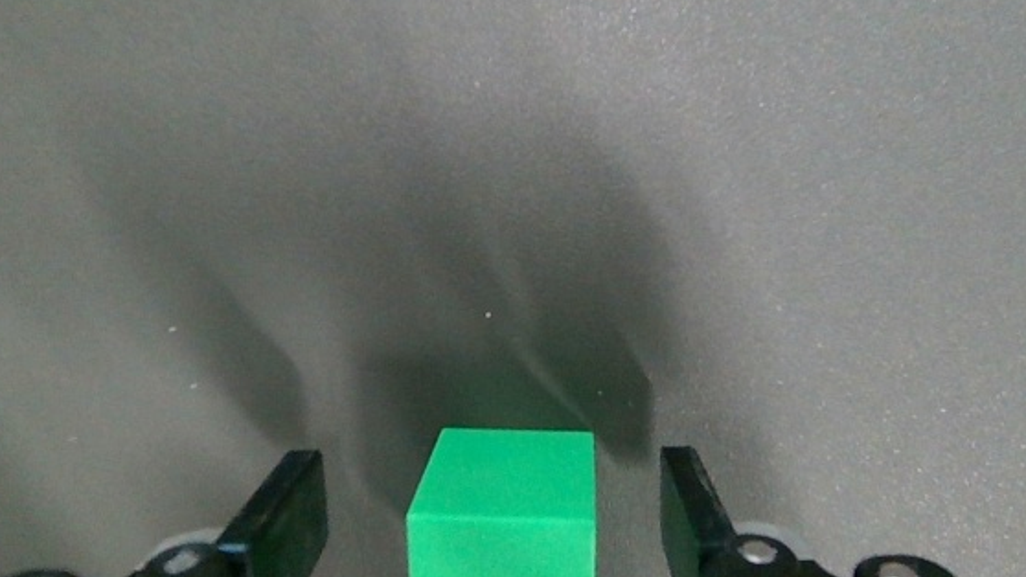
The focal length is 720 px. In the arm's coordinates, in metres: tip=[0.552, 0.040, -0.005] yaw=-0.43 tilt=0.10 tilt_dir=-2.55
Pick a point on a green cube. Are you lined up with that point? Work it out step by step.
Green cube: pixel (502, 509)
Where the gripper would land: (494, 506)
Gap right in the picture ≈ 0.006 m
Gap up in the picture ≈ 0.020 m
Picture right, in the arm's axes = (cos(yaw), sin(yaw)) = (cos(-0.43), sin(-0.43)) = (0.909, -0.417)
Picture up, in the arm's axes = (-sin(yaw), cos(yaw)) = (0.417, 0.909)
Move = gap right × picture right + gap up × picture up = 0.006 × (0.909, -0.417) + 0.020 × (0.417, 0.909) = (0.014, 0.016) m
New position = tip + move = (0.552, 0.040) + (0.014, 0.016) = (0.566, 0.056) m
Length of the move = √(0.014² + 0.016²) = 0.021 m
Lined up (within 0.02 m)? 0.021 ≥ 0.02, so no
